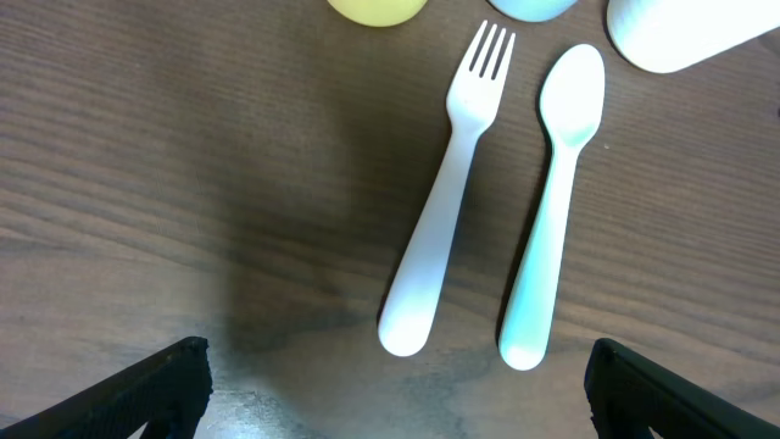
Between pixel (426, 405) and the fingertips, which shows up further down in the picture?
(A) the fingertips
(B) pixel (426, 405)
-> B
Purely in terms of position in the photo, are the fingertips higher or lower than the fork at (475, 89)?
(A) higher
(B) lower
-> B
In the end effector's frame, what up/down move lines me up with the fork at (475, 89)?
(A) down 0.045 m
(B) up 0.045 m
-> B
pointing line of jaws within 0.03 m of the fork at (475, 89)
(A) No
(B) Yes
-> A
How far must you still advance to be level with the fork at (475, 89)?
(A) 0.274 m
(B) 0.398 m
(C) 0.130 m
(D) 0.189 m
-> C
